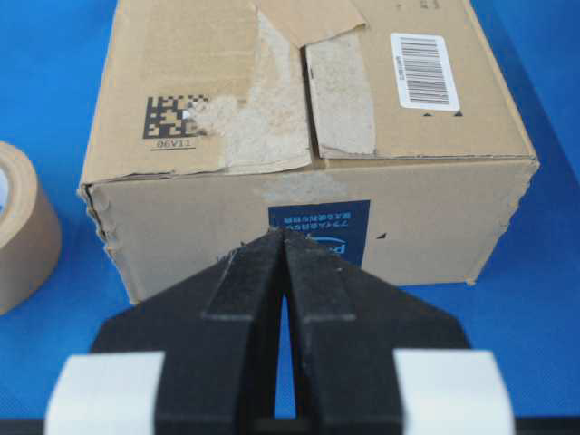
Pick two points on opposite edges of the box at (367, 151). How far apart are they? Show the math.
Real size ≈ 20.3 cm
Edge pixels: (88, 151), (533, 151)
Apparent size = 533 − 88 = 445 px
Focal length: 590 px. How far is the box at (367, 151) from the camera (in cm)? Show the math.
Distance = focal length × real size / apparent size = 590 × 20.3 / 445 = 26.9 cm
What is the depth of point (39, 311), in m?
0.334
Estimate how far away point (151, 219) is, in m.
0.277
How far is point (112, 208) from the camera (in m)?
0.267
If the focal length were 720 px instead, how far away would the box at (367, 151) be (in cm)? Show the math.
Distance = focal length × real size / apparent size = 720 × 20.3 / 445 = 32.8 cm
